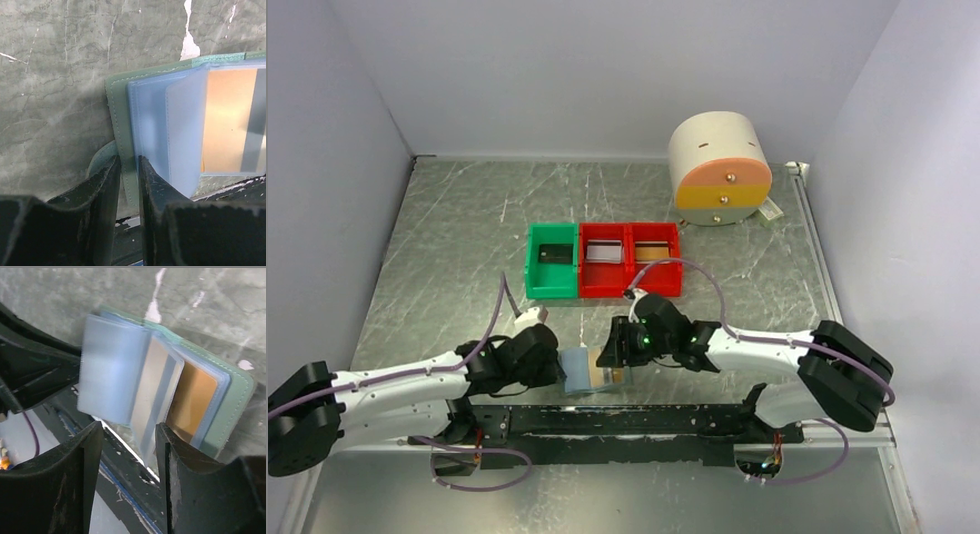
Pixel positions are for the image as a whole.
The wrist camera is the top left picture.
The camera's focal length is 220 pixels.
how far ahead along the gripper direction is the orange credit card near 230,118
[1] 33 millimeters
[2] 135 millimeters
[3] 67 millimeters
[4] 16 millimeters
[1]
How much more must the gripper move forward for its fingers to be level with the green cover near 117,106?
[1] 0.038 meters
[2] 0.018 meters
[2]
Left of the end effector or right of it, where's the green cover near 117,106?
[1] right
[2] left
[2]
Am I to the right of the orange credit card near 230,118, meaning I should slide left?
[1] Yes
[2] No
[2]
